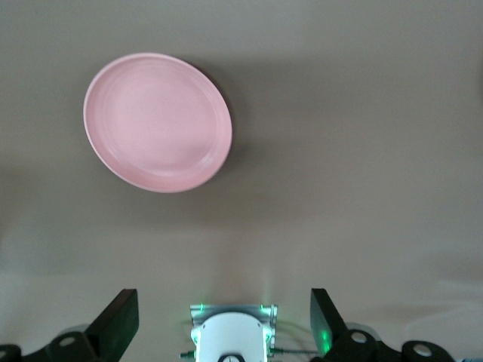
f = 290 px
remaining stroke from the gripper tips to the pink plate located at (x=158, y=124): 26.5 centimetres
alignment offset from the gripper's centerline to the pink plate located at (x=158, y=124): Left by 11.2 centimetres; up by 12.6 centimetres
